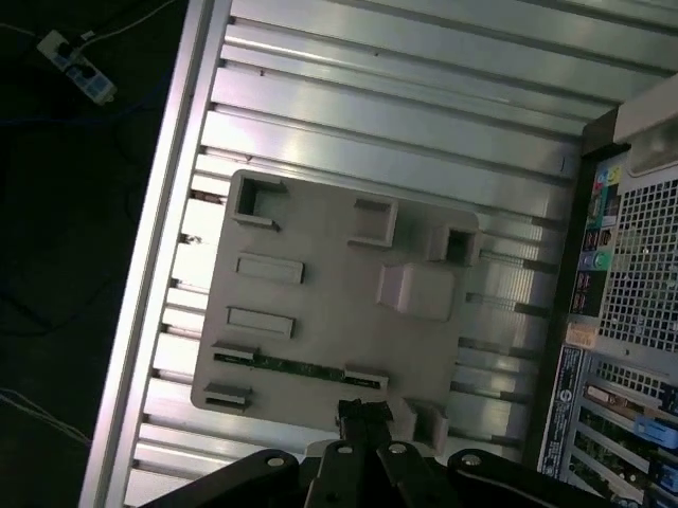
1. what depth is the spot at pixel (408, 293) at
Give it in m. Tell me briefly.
Depth: 0.223 m.
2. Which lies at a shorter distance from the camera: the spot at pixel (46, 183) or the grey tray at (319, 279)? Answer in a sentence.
The grey tray at (319, 279) sits closer.
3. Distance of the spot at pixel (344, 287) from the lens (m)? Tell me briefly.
Maybe 0.359 m.
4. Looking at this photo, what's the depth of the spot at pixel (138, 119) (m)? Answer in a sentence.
It's roughly 1.178 m from the lens.
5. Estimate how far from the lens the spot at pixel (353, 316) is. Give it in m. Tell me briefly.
About 0.358 m from the camera.
